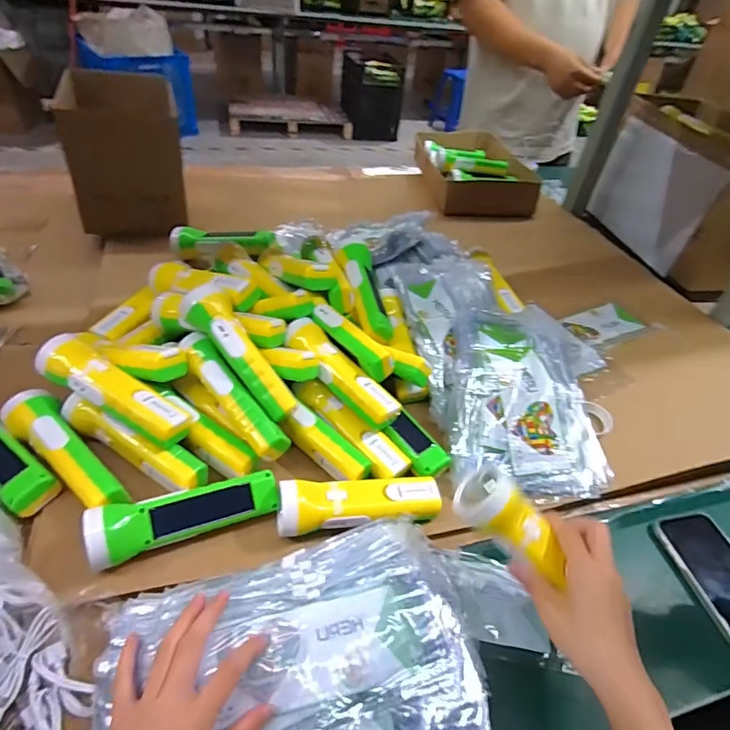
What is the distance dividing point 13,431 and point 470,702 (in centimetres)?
49.8

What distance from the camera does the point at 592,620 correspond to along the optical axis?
36.2 centimetres

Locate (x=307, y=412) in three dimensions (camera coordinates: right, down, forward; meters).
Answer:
(-0.065, 0.054, 0.530)

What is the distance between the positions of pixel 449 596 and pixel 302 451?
0.21m

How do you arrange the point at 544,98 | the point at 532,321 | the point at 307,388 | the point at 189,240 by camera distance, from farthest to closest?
the point at 544,98 → the point at 189,240 → the point at 532,321 → the point at 307,388

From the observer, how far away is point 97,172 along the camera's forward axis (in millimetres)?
764

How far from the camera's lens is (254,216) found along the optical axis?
971 millimetres

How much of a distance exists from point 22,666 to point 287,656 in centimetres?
20.4

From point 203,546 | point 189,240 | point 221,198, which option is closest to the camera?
point 203,546

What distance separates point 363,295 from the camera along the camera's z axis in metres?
0.63

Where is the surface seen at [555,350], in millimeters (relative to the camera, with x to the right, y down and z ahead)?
(260, -20, 636)

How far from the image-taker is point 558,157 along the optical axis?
1.60 m

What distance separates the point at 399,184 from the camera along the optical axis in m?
1.25

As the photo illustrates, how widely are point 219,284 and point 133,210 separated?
15.80 inches

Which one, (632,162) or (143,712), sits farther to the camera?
(632,162)

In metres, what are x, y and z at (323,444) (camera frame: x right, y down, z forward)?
(-0.045, 0.086, 0.509)

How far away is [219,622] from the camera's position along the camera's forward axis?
0.38 meters

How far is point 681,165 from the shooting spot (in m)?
0.92

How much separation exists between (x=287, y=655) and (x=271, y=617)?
1.25 inches

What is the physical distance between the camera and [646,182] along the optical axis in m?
1.01

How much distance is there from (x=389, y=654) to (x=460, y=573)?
0.12m

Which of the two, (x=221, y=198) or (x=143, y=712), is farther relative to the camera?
(x=221, y=198)

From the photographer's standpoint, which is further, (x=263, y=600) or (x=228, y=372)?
(x=228, y=372)
